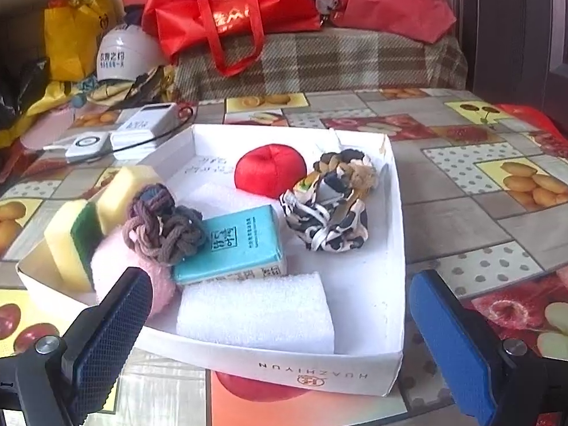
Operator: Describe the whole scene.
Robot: A shallow white box sits on a table with a patterned cover, holding yellow sponges, a teal package, a white roll, a red cushion-like object and knotted balls. Two dark gripper fingers reach in from the bottom corners. Behind the box are white devices with a cable, a white helmet, red bags and a plaid-covered surface.
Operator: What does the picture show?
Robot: A gripper is positioned over a white box lid holding sponges, rolled cloth, knotted fabric balls and other small items on a table.
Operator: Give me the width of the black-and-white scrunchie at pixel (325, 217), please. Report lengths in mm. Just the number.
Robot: 63
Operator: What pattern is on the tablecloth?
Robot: It has a patchwork of squares showing fruit, nuts and polka dots.
